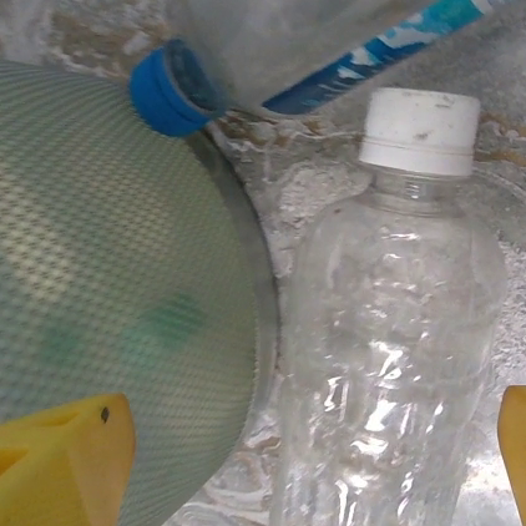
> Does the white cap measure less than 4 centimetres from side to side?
yes
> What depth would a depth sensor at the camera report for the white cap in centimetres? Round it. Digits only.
12
